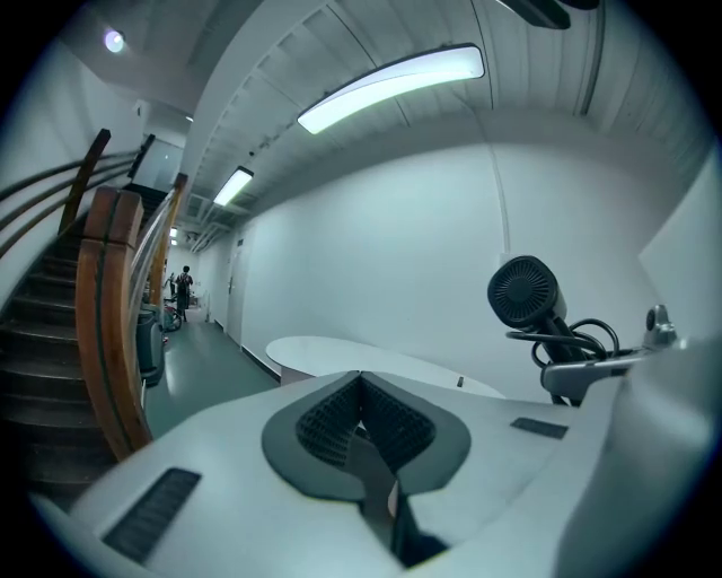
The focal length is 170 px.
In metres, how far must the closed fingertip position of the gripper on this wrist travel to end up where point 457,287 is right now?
0.978

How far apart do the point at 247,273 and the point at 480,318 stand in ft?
9.859

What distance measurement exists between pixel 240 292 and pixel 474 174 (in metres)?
3.364

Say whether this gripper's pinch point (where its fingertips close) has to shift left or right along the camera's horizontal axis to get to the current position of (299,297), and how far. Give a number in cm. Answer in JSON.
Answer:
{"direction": "left", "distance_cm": 62.2}

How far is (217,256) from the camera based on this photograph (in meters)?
3.940

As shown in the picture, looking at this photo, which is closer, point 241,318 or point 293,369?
point 293,369

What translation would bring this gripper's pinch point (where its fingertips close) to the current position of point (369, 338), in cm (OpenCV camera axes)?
(5.1, 29.5, 107.2)

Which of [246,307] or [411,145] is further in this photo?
[246,307]

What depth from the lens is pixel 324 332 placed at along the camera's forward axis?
1.421 metres

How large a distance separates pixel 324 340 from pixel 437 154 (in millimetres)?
1610

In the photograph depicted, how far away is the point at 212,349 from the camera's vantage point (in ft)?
7.463

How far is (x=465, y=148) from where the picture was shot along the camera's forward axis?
0.922 metres

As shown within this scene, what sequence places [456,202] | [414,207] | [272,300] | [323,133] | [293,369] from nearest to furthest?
1. [293,369]
2. [456,202]
3. [414,207]
4. [323,133]
5. [272,300]

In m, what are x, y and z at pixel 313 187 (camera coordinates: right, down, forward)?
(-0.552, -1.165, 1.757)

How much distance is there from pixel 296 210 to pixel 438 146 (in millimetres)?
1628

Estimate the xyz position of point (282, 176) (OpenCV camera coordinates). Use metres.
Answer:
(-1.135, -1.630, 2.080)

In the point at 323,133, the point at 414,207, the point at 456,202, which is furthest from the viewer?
the point at 323,133

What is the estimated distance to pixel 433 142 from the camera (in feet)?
3.454

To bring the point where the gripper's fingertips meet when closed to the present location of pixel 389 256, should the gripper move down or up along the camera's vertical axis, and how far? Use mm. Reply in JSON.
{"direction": "up", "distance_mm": 279}

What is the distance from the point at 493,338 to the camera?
775mm

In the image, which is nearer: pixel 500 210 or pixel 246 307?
pixel 500 210

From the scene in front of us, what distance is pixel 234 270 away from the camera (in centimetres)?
288.1

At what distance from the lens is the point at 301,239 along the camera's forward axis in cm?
173.6

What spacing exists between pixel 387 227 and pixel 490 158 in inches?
35.44

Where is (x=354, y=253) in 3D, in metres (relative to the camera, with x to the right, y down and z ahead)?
(-0.050, -0.283, 1.332)

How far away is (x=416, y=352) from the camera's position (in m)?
0.993

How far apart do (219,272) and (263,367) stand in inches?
123.22
